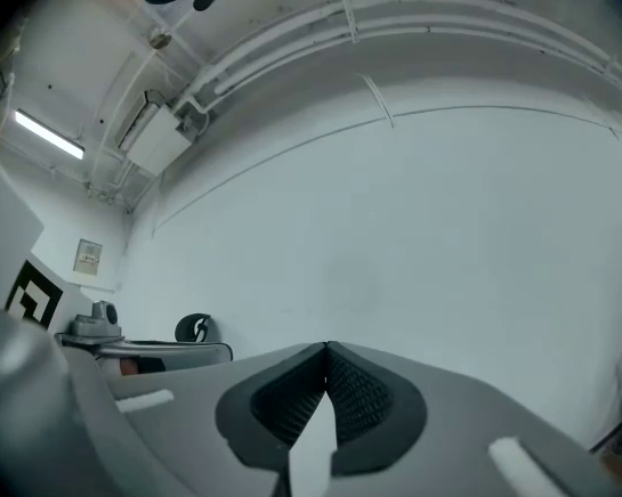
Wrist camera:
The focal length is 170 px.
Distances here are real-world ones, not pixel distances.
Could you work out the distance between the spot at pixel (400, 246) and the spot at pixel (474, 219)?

33.8 centimeters

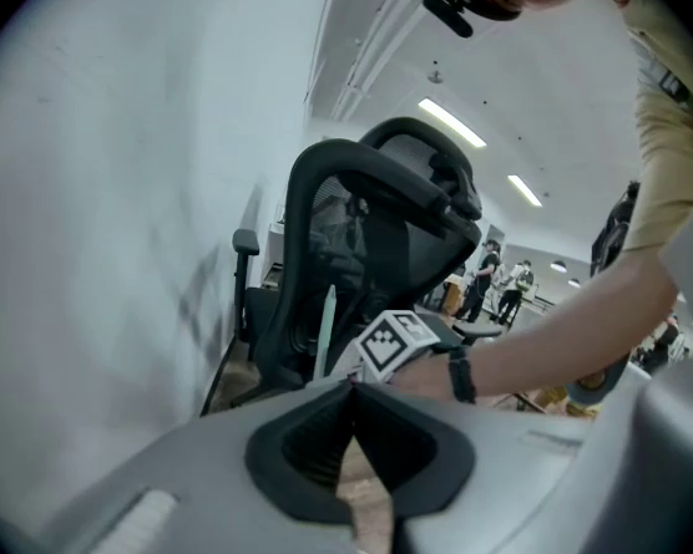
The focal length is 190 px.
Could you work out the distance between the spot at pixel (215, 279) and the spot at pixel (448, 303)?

354.1 centimeters

